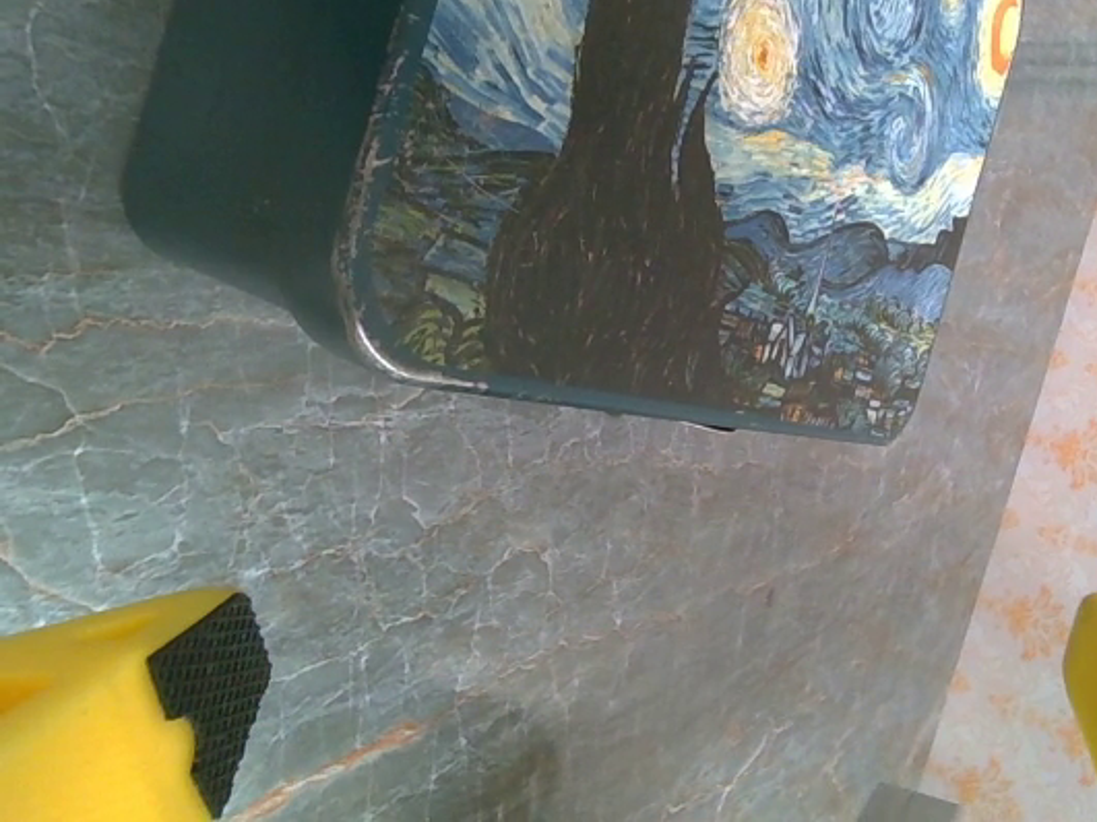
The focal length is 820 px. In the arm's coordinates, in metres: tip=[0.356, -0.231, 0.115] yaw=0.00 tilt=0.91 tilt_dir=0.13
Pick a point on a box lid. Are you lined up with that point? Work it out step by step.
Box lid: at (703, 120)
Spot straight below the gripper: (242, 404)
Gap right in the picture ≈ 0.045 m
Gap up in the picture ≈ 0.051 m
Picture right, in the arm's axes = (cos(yaw), sin(yaw)) = (cos(0.00), sin(0.00)) = (1.000, 0.000)
Picture up, in the arm's axes = (-sin(yaw), cos(yaw)) = (0.000, 1.000)
Move = gap right * picture right + gap up * picture up = 0.045 * (1.000, 0.000) + 0.051 * (0.000, 1.000) = (0.045, 0.051) m
Target = tip + move = (0.356, -0.231) + (0.045, 0.051) = (0.401, -0.180) m
Distance to move = sqrt(0.045^2 + 0.051^2) = 0.068 m
Lined up (within 0.02 m)? 0.068 >= 0.02, so no
